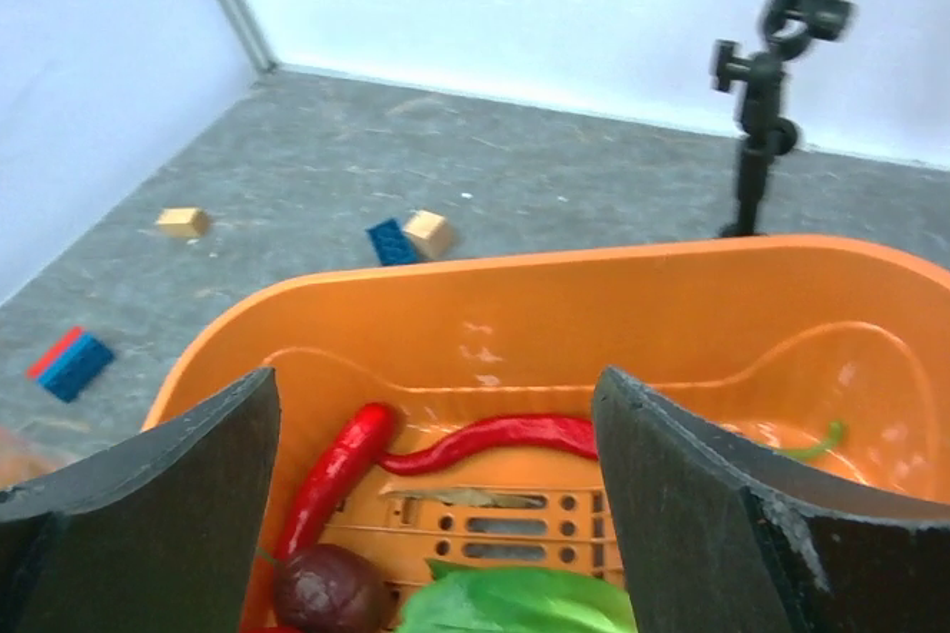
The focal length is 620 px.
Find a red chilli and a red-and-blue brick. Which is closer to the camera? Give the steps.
Red chilli: pixel (362, 441), depth ≈ 41.0 cm
Red-and-blue brick: pixel (80, 355), depth ≈ 59.2 cm
Compare the depths: 41.0 < 59.2
Closer to the camera: red chilli
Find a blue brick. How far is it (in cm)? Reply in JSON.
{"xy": [392, 245], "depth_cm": 57.5}
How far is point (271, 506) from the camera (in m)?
0.390
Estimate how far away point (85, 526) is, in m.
0.067
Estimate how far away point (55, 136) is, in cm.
80.0
